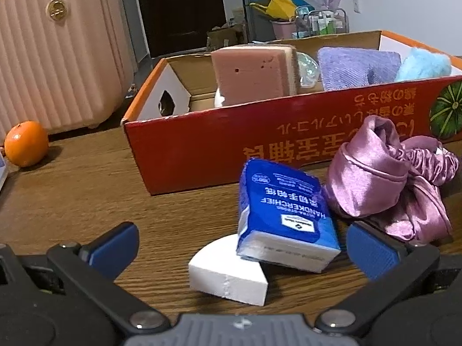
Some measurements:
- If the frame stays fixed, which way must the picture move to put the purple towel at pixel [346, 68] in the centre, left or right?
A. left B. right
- A
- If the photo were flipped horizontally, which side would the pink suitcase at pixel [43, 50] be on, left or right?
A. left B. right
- B
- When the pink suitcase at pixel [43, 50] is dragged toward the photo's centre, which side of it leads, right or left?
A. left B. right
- B
